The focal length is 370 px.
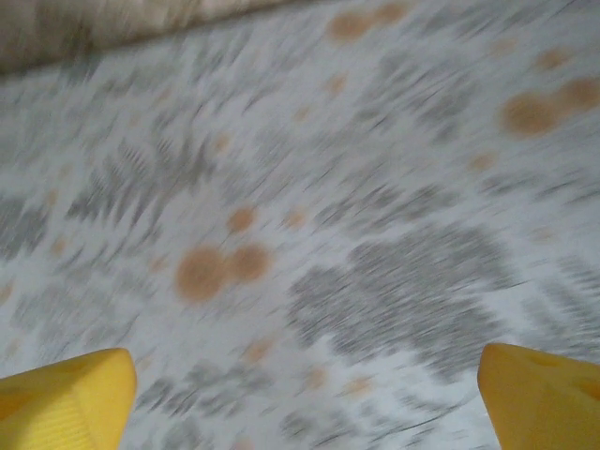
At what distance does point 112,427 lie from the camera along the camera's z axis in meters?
0.08

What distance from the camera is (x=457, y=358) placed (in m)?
0.23

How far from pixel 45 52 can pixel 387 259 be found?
46.8cm

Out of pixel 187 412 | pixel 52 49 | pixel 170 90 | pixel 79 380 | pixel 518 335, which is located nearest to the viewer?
pixel 79 380

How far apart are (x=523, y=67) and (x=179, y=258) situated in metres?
0.32

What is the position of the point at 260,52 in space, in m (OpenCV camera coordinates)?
(-0.042, -0.172, 0.363)

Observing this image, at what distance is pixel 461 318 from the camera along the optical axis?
239 mm

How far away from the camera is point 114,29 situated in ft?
1.34

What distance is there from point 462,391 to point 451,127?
7.55 inches

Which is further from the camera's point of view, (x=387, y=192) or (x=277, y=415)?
(x=387, y=192)

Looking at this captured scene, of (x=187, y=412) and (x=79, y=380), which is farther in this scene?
(x=187, y=412)

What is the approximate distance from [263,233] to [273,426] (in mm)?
138

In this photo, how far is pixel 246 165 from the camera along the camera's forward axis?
321 millimetres

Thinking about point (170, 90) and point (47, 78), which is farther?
point (47, 78)

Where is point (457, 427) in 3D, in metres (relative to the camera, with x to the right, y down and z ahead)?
(0.093, 0.123, 0.219)

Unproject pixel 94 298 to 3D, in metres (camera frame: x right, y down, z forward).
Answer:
(-0.179, 0.063, 0.311)

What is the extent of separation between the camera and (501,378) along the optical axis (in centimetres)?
8.5

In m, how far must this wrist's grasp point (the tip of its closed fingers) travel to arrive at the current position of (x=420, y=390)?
0.17

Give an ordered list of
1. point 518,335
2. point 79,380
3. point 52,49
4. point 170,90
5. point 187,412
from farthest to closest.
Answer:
point 52,49 > point 170,90 > point 187,412 > point 518,335 > point 79,380

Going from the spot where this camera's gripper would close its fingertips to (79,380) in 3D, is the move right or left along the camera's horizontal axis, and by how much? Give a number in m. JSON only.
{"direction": "left", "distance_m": 0.047}

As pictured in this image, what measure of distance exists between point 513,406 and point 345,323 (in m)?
0.18

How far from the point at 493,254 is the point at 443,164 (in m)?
0.08

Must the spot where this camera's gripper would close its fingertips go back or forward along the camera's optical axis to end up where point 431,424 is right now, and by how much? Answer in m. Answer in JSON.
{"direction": "forward", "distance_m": 0.129}

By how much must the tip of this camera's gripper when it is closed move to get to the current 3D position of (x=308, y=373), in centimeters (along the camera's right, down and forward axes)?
(0.3, 6.6, 15.6)

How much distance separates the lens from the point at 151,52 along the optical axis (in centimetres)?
40.3

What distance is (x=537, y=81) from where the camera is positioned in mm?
283

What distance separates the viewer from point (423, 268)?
25.5cm
